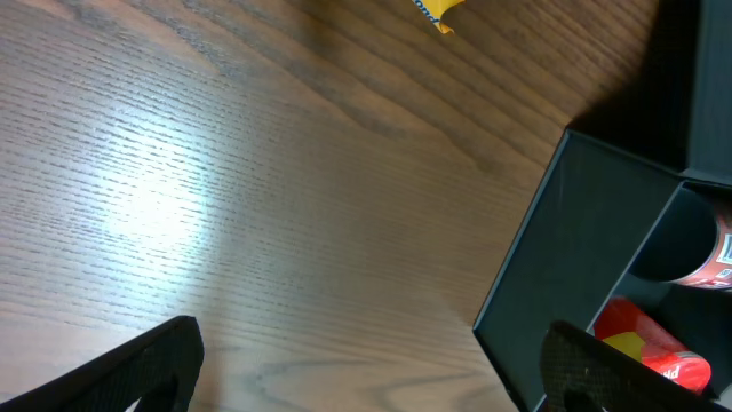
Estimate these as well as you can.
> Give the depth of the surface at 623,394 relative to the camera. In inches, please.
2.6
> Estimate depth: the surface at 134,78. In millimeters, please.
175
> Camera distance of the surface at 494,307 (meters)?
0.296
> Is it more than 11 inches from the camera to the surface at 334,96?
no
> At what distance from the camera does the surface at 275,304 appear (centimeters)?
25.8
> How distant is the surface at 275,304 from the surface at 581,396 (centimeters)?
21.3
